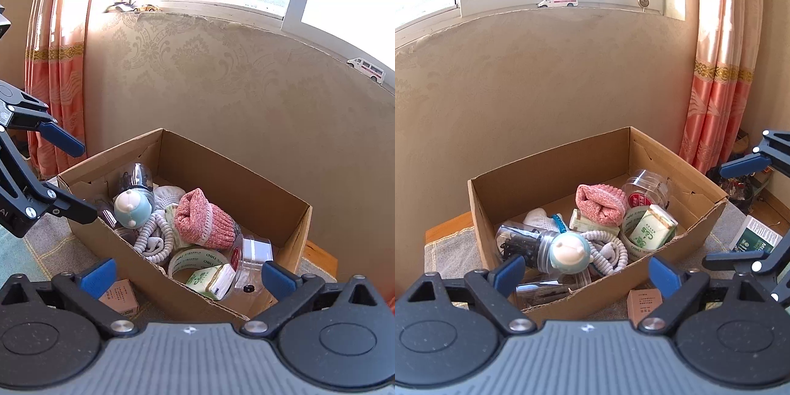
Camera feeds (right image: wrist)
distant one of the green-and-white tissue pack at (652, 231), the salmon curtain at (721, 91)	the salmon curtain
depth separation the pink knitted sock at (600, 203) to the open cardboard box at (559, 170)	89mm
depth reading for the green-and-white packet at (754, 237)	264mm
estimated depth of the blue round toy at (570, 254)	224mm
est. distance the small pink carton at (643, 304) to the open cardboard box at (559, 170)	242mm
